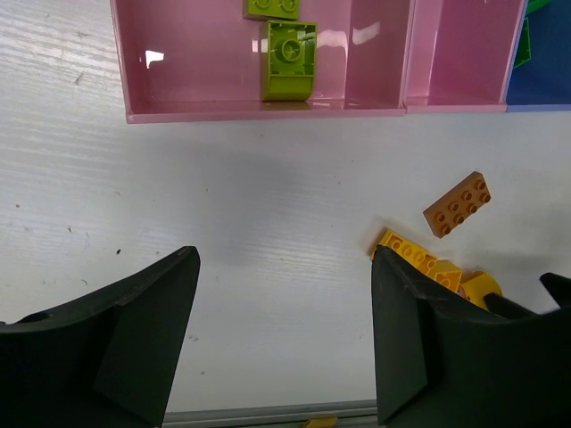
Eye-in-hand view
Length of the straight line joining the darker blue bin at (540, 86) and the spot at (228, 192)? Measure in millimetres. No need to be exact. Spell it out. two hundred fifty-four millimetres
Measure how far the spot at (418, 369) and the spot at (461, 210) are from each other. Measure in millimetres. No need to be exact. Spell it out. two hundred eighty-three millimetres
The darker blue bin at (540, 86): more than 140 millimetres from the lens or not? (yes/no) yes
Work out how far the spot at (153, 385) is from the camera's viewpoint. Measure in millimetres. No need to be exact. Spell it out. one hundred nine millimetres
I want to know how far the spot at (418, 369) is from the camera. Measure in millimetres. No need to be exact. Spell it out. eighty millimetres
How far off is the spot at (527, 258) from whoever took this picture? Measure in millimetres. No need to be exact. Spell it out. three hundred ninety-two millimetres
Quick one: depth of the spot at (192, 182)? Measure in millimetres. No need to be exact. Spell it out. two hundred fifty-two millimetres
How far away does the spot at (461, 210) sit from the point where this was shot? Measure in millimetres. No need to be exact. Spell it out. three hundred twenty-six millimetres
